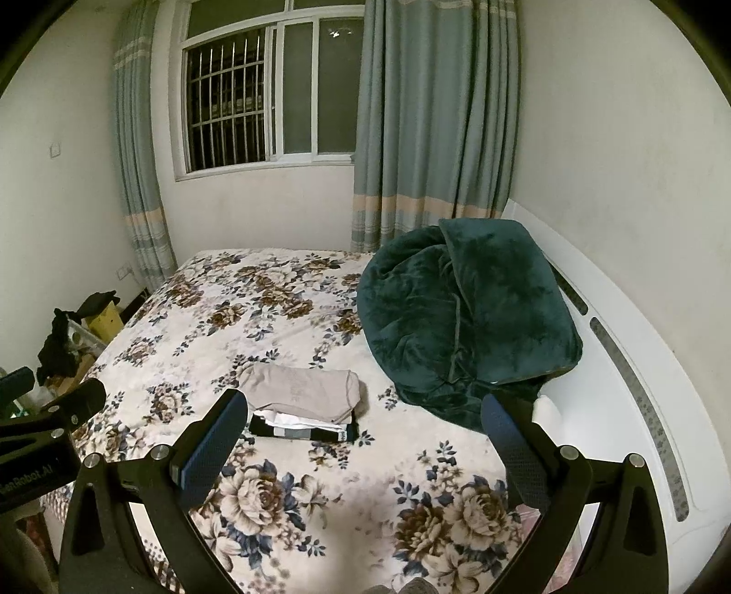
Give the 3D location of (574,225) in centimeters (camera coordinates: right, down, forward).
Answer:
(82.4, -33.0, 85.2)

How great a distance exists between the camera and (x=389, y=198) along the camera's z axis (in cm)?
159.7

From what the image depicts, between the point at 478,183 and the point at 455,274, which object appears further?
the point at 478,183

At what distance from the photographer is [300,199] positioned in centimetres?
175.8

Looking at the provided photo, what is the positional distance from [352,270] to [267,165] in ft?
3.29

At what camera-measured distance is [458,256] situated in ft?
3.32

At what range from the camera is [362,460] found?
71.6cm

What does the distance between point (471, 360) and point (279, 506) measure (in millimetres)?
725

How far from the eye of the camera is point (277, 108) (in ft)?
4.86

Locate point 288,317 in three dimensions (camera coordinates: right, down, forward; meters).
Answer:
(-0.322, 0.034, 1.177)

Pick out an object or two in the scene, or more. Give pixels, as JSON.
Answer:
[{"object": "white headboard", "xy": [630, 365]}]

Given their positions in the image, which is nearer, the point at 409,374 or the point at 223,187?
the point at 409,374

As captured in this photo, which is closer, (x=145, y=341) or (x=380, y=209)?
(x=145, y=341)

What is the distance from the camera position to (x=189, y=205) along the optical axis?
1.82 meters

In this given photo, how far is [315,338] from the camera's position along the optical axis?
1.08 meters

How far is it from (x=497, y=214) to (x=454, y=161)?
0.42 m

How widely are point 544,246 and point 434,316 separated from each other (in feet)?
2.20

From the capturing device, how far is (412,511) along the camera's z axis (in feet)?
1.94
